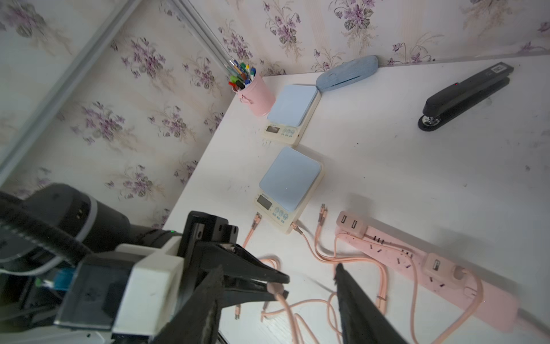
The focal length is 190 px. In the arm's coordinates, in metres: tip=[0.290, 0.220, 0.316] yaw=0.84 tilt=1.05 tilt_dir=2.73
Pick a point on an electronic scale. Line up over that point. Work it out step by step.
Electronic scale: pixel (289, 183)
Spot straight below the gripper: (363, 285)
Gap right in the image ~ -0.120 m
Gap up in the image ~ 0.196 m
Image right, in the arm's axes = (cos(yaw), sin(yaw)) = (cos(0.84), sin(0.84)) = (0.667, 0.745)
Image up, in the arm's axes = (-sin(yaw), cos(yaw)) = (-0.745, 0.667)
Move = gap right * image right + gap up * image up = -0.120 * (0.667, 0.745) + 0.196 * (-0.745, 0.667) = (-0.226, 0.041) m
Target = tip + move = (0.290, 0.220) + (-0.226, 0.041) = (0.064, 0.261) m
Distance to move = sqrt((-0.226)**2 + 0.041**2) = 0.230 m
Lined up to begin with (within 0.02 m)? 0.230 >= 0.02, so no
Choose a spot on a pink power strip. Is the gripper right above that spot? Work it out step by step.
Pink power strip: pixel (497, 311)
Spot straight below the gripper: (363, 285)
Gap right in the image ~ 0.160 m
Gap up in the image ~ -0.026 m
Image right, in the arm's axes = (cos(yaw), sin(yaw)) = (cos(0.84), sin(0.84)) = (0.667, 0.745)
Image up, in the arm's axes = (-sin(yaw), cos(yaw)) = (-0.745, 0.667)
Move = gap right * image right + gap up * image up = 0.160 * (0.667, 0.745) + (-0.026) * (-0.745, 0.667) = (0.126, 0.102) m
Target = tip + move = (0.290, 0.220) + (0.126, 0.102) = (0.416, 0.322) m
Distance to move = sqrt(0.126**2 + 0.102**2) = 0.162 m
Lined up (within 0.02 m)? 0.162 >= 0.02, so no
